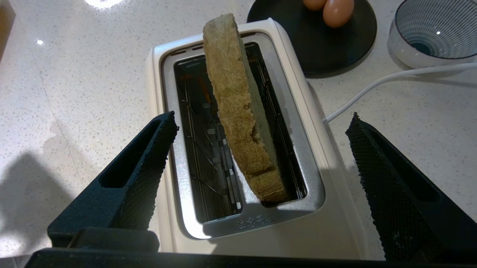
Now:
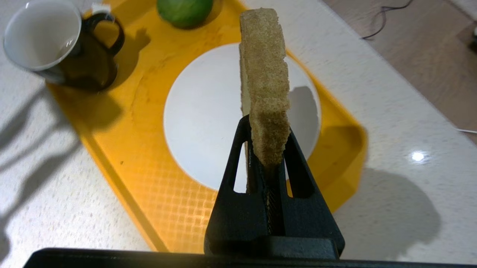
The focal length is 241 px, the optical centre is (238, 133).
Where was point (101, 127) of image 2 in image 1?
out of view
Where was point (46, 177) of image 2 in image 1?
out of view
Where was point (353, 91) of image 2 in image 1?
[163, 33]
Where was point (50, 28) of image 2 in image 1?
out of view
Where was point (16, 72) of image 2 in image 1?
out of view
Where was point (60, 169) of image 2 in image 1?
out of view
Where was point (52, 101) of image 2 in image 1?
out of view
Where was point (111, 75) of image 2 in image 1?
out of view
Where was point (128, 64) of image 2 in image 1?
out of view
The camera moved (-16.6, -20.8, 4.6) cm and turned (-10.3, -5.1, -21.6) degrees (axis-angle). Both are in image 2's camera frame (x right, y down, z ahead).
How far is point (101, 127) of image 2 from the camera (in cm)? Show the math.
In image 1: out of view, so can't triangulate
Depth by eye: about 34.2 cm
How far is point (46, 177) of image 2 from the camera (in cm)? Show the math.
In image 1: out of view, so can't triangulate
Depth by eye: about 33.1 cm
